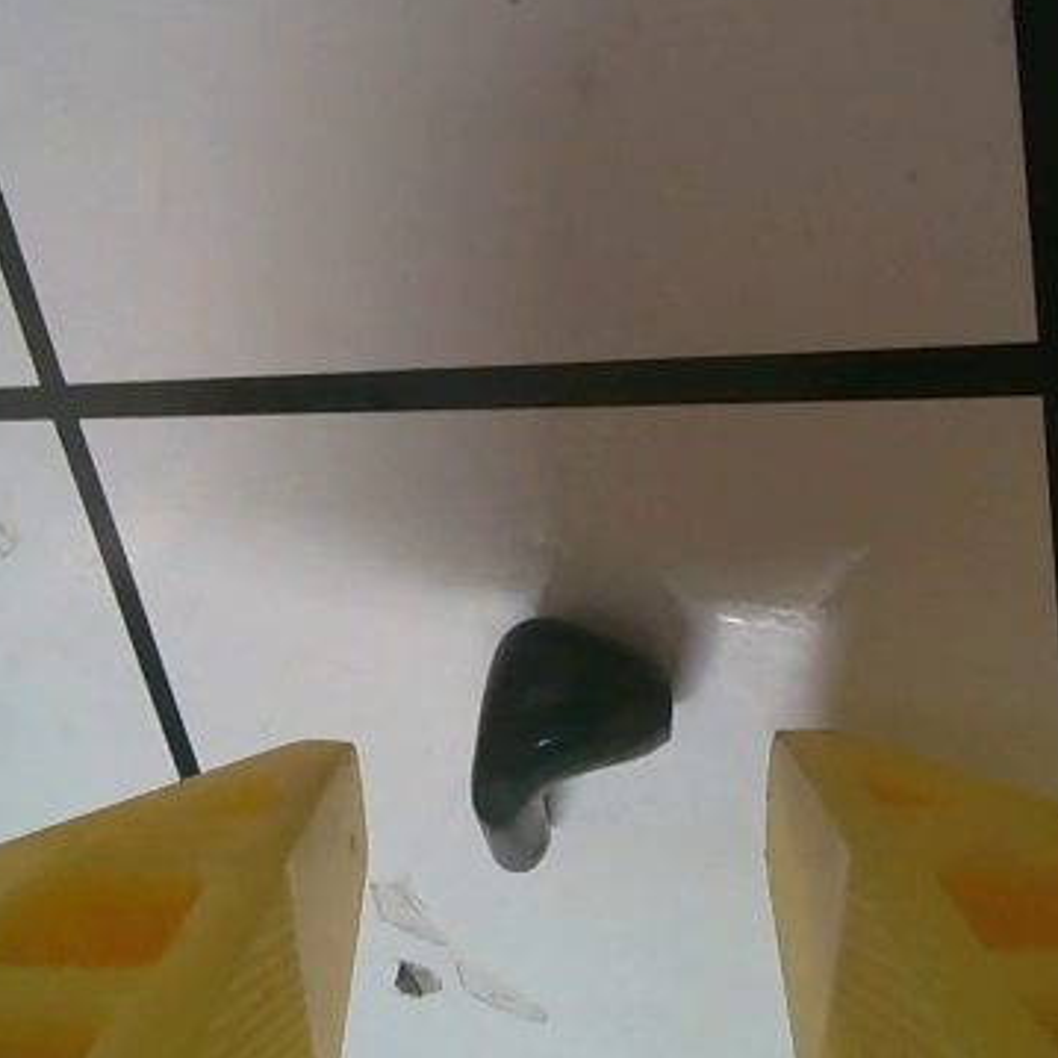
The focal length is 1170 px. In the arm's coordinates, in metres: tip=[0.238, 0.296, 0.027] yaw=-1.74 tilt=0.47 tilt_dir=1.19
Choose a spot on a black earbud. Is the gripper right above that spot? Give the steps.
Black earbud: at (573, 720)
Going straight down, the gripper lands at: (597, 747)
Gap right in the picture ≈ -0.001 m
Gap up in the picture ≈ 0.003 m
Picture right, in the arm's axes = (cos(yaw), sin(yaw)) = (cos(-1.74), sin(-1.74)) = (-0.168, -0.986)
Picture up, in the arm's axes = (-sin(yaw), cos(yaw)) = (0.986, -0.168)
Move = gap right * picture right + gap up * picture up = -0.001 * (-0.168, -0.986) + 0.003 * (0.986, -0.168) = (0.003, 0.000) m
Goal = tip + move = (0.238, 0.296) + (0.003, 0.000) = (0.241, 0.296) m
Length of the move = sqrt(0.003^2 + 0.000^2) = 0.003 m
Lined up (within 0.02 m)? 0.003 < 0.02, so yes
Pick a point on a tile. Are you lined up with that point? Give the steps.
Tile: at (481, 30)
Going straight down, the gripper lands at: (597, 747)
Gap right in the picture ≈ -0.012 m
Gap up in the picture ≈ 0.058 m
Picture right, in the arm's axes = (cos(yaw), sin(yaw)) = (cos(-1.74), sin(-1.74)) = (-0.168, -0.986)
Picture up, in the arm's axes = (-sin(yaw), cos(yaw)) = (0.986, -0.168)
Move = gap right * picture right + gap up * picture up = -0.012 * (-0.168, -0.986) + 0.058 * (0.986, -0.168) = (0.059, 0.002) m
Goal = tip + move = (0.238, 0.296) + (0.059, 0.002) = (0.297, 0.298) m
Length of the move = sqrt(0.059^2 + 0.002^2) = 0.059 m
Lined up (within 0.02 m)? 0.059 >= 0.02, so no
